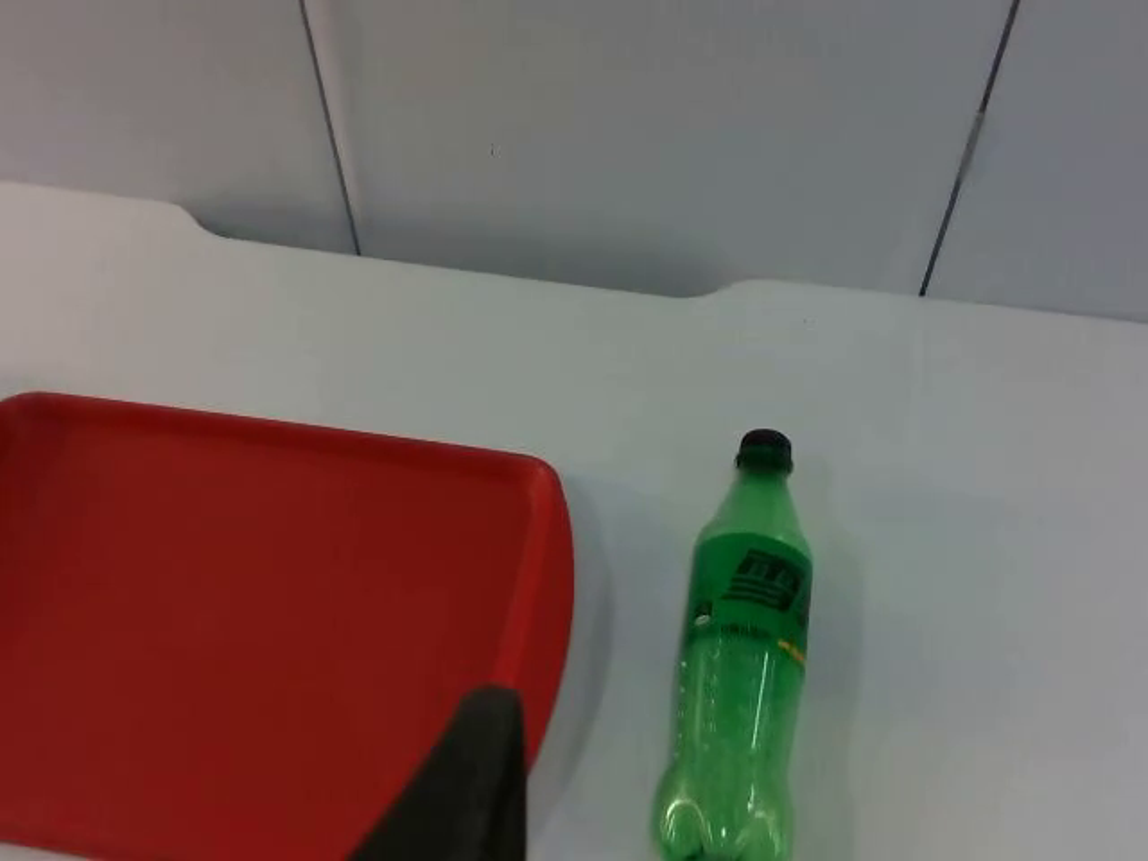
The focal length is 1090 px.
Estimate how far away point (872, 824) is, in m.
0.513
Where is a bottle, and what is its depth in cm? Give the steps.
Position in the image: (723, 806)
Edges: (682, 642), (803, 651)
Apparent span = √((803 - 682)² + (651 - 642)²) = 121 px
Real span ≈ 5.7 cm
Depth = focal length · real span / apparent span = 1090 · 5.7 / 121 = 51.3 cm
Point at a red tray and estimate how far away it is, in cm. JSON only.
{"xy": [253, 610], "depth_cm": 58.6}
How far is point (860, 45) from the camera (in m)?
0.598
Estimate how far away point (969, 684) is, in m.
0.556
